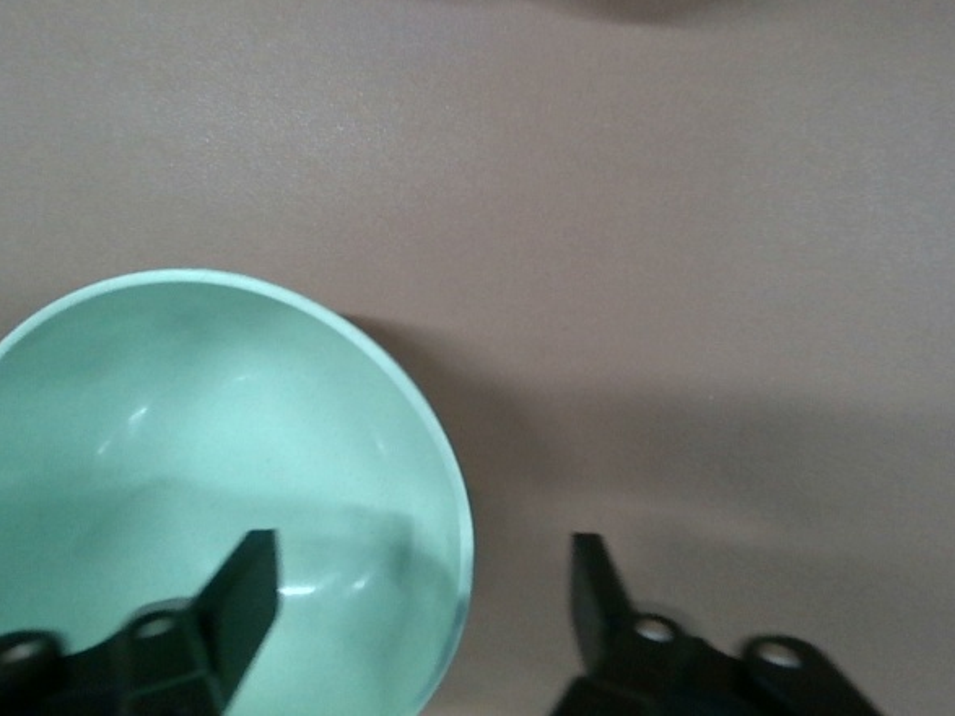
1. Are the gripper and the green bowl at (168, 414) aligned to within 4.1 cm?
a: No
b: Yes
a
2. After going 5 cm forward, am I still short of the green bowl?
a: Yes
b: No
b
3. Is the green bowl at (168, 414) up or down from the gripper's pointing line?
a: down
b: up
b
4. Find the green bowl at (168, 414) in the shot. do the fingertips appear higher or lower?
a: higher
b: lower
b
